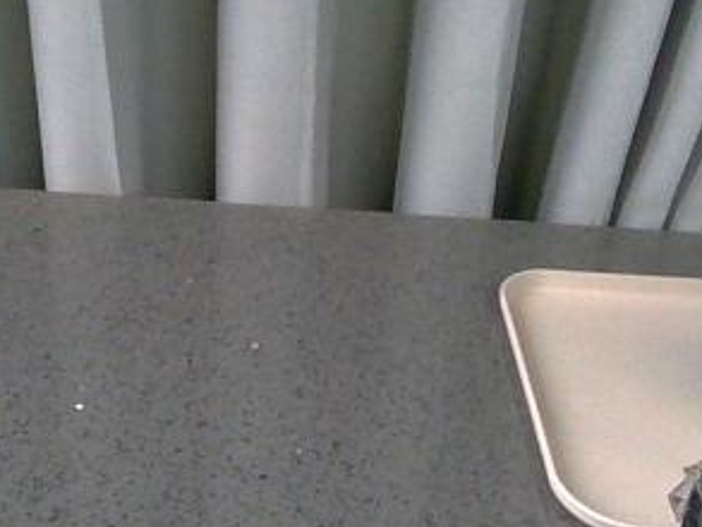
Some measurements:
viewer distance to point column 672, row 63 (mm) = 663
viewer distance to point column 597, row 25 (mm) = 651
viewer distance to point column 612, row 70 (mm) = 658
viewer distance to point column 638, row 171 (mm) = 710
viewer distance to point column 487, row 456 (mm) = 477
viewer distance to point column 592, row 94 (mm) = 673
